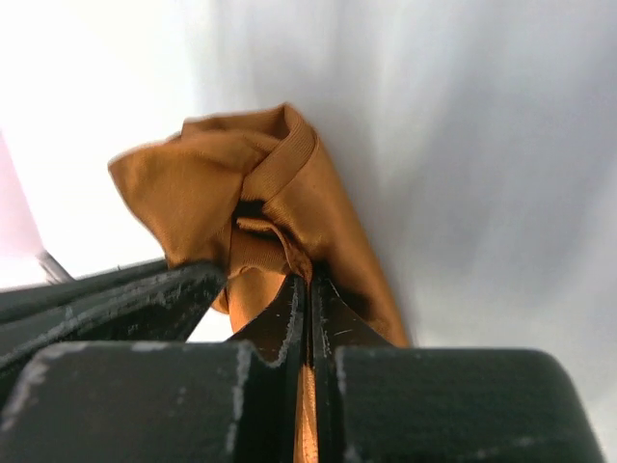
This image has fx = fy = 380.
* **pixel (562, 195) depth estimate:** 10 centimetres
* **pixel (152, 244) vs pixel (142, 273) nearer camera:** Pixel (142, 273)
* **camera-to-pixel (536, 114) distance:** 10 centimetres
* **pixel (142, 273) to pixel (192, 103) dist:** 10 centimetres
* **pixel (536, 114) to pixel (186, 35) straight line:** 15 centimetres
* **depth to pixel (186, 35):** 17 centimetres
